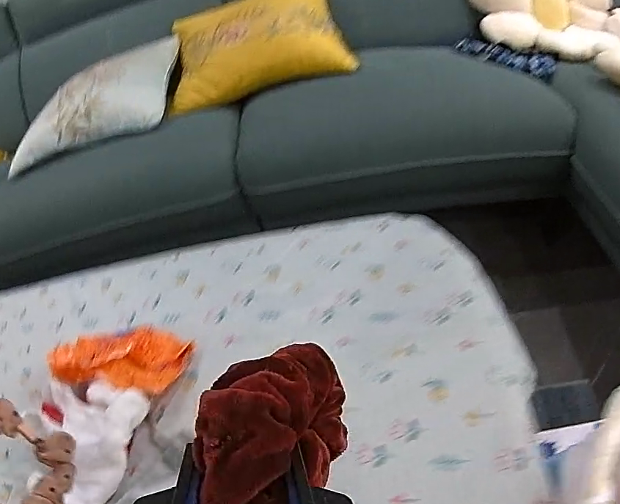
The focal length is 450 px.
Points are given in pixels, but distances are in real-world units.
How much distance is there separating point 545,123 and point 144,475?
35.31 inches

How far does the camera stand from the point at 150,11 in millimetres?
1190

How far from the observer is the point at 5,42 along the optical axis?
119.6 centimetres

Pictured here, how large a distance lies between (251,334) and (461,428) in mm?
190

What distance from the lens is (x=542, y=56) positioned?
0.981 meters

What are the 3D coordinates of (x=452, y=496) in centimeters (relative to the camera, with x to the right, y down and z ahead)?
(9.4, 14.5, 24.5)

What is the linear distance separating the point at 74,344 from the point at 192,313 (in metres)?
0.116

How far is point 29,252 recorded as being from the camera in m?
0.858

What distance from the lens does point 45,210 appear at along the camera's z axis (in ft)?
2.791

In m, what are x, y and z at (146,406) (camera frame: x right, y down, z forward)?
(-0.115, 0.107, 0.292)

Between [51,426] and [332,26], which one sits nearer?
[51,426]

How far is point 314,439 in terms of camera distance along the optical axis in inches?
4.34

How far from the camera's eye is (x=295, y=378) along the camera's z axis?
0.383 ft

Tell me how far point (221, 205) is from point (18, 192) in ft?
1.641

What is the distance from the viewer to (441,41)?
115.6cm

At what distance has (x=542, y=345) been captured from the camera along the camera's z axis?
831 mm

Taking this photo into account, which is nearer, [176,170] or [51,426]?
[51,426]

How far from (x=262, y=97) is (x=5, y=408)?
89.1 centimetres

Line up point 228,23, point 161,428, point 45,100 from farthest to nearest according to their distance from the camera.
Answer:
point 45,100, point 228,23, point 161,428

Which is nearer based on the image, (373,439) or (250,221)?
(373,439)

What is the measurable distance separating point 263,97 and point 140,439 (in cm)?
80.6

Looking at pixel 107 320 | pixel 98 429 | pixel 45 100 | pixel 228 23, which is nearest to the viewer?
pixel 98 429

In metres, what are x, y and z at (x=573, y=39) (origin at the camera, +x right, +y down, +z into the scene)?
(0.737, -0.622, 1.012)
